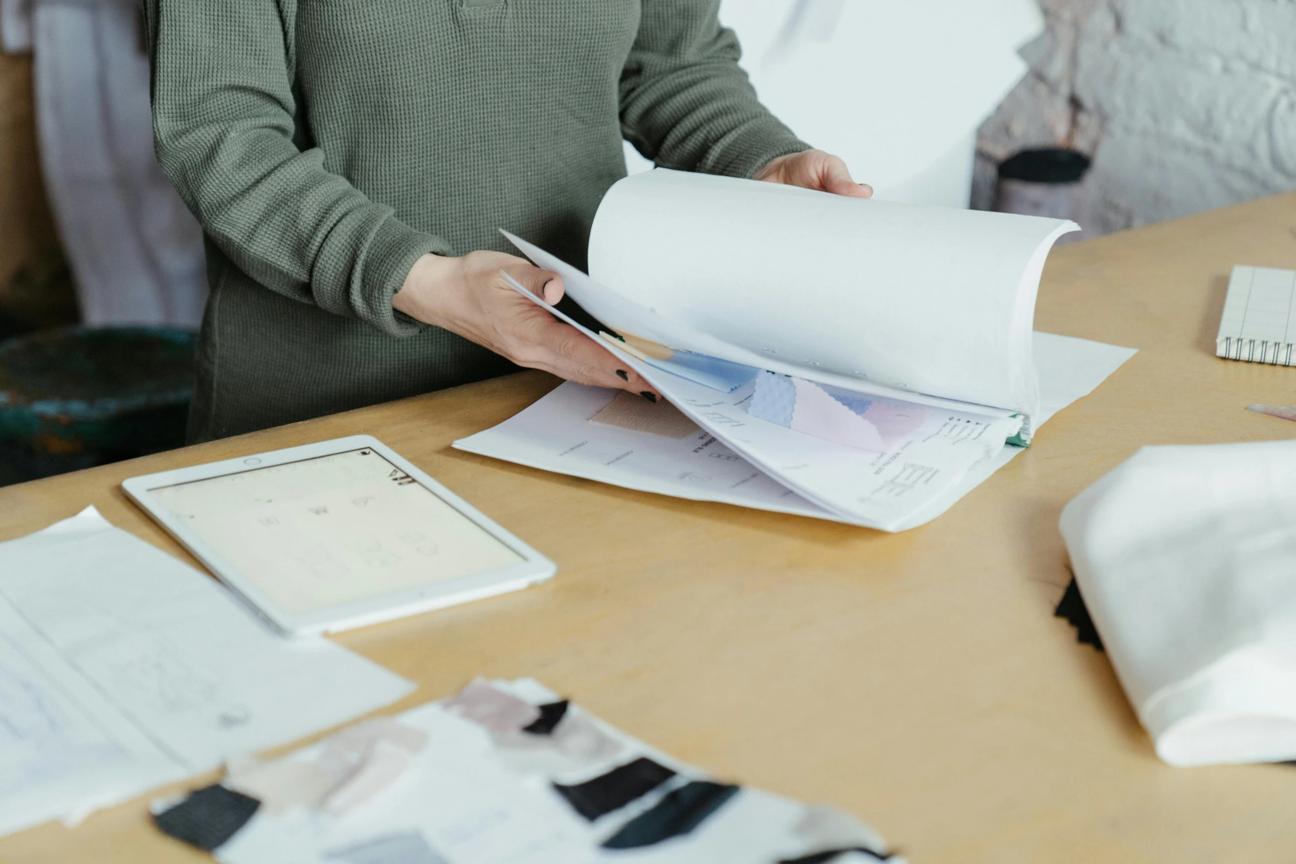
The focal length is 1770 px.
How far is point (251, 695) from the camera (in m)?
0.95
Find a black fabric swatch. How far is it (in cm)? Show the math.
Pixel: (673, 815)
Edges: (603, 847), (736, 787)
Apparent size = √((736 − 603)² + (847 − 787)²) = 146 px
Real size ≈ 7.3 cm
Depth = focal length × real size ÷ apparent size = 1770 × 7.3 ÷ 146 = 88.5 cm
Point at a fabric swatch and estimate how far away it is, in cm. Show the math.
Pixel: (332, 769)
Edges: (231, 788), (425, 744)
Apparent size = √((425 − 231)² + (788 − 744)²) = 199 px
Real size ≈ 10.1 cm
Depth = focal length × real size ÷ apparent size = 1770 × 10.1 ÷ 199 = 89.8 cm
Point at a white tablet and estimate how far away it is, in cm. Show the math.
Pixel: (336, 536)
Edges: (122, 486), (554, 572)
Apparent size = √((554 − 122)² + (572 − 486)²) = 440 px
Real size ≈ 27.3 cm
Depth = focal length × real size ÷ apparent size = 1770 × 27.3 ÷ 440 = 109.8 cm
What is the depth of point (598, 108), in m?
1.55
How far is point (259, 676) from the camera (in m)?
0.96
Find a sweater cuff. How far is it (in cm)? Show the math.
Pixel: (390, 275)
Edges: (374, 325), (404, 224)
Apparent size = √((404 − 374)² + (325 − 224)²) = 105 px
Real size ≈ 7.7 cm
Depth = focal length × real size ÷ apparent size = 1770 × 7.7 ÷ 105 = 129.8 cm
